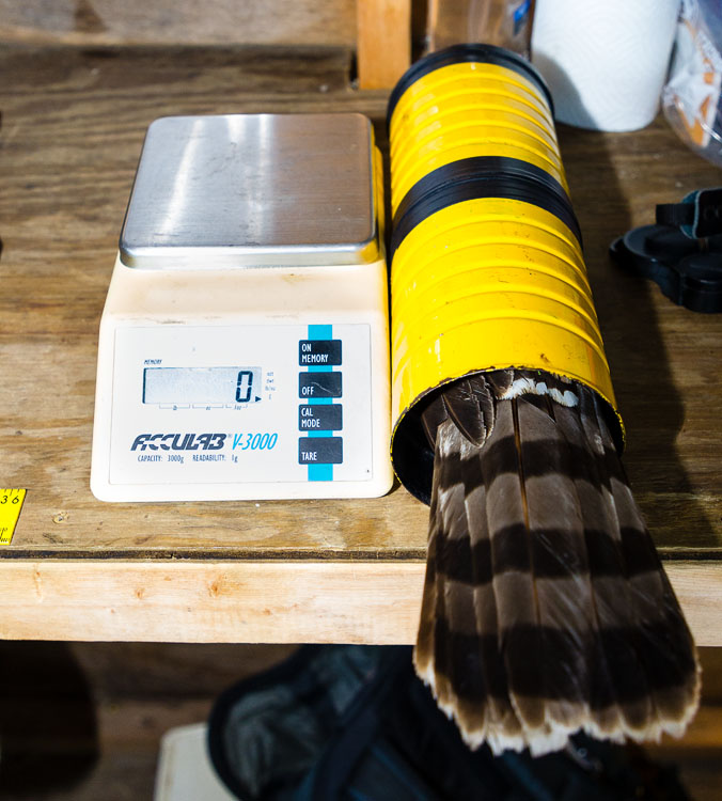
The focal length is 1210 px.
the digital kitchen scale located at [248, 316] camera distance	779 millimetres
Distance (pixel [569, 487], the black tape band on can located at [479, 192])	202 millimetres
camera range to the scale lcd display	771 millimetres
